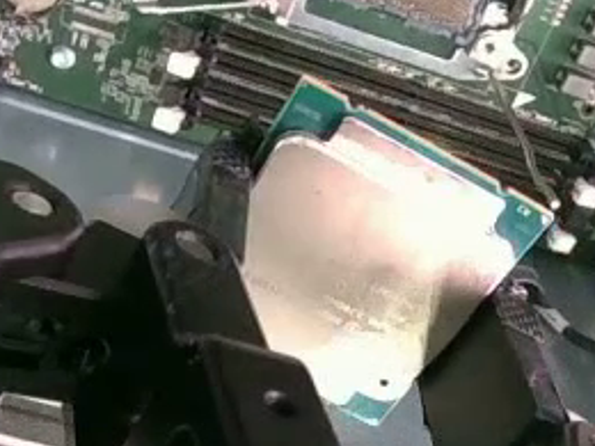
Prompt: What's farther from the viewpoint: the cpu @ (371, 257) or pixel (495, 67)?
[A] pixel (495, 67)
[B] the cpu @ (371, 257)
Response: A

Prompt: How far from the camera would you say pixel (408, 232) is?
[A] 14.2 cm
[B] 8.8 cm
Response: A

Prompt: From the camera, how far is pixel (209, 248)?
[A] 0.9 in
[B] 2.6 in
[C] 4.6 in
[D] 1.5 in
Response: C

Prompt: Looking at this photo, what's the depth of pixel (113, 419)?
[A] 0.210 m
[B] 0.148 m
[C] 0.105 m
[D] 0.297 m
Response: C

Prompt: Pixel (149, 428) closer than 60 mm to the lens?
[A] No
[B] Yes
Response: A

